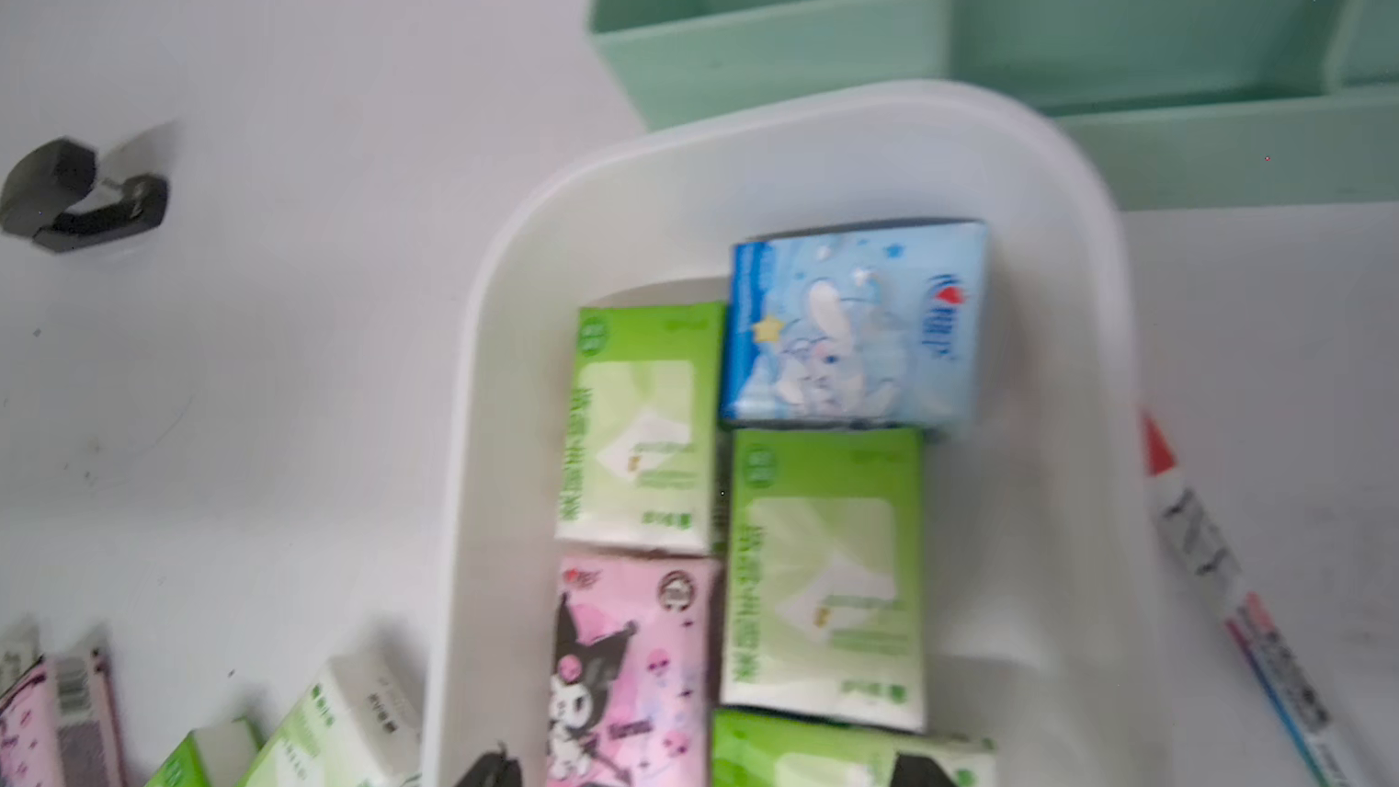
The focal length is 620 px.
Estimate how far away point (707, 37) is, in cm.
14.4
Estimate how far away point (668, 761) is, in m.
0.170
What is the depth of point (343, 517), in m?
0.264
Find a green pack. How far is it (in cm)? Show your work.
Location: (824, 653)
Opposite edges: (728, 580), (920, 580)
Apparent size = 920 - 728 = 192 px
True size ~ 5.0 cm
Depth = focal length * true size / apparent size = 620 * 5.0 / 192 = 16.1 cm
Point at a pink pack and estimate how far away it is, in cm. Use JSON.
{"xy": [628, 775], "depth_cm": 17.3}
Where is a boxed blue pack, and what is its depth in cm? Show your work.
Location: (855, 308)
Opposite edges: (728, 318), (979, 325)
Apparent size = sqrt((979 - 728)**2 + (325 - 318)**2) = 251 px
True size ~ 6.8 cm
Depth = focal length * true size / apparent size = 620 * 6.8 / 251 = 16.8 cm
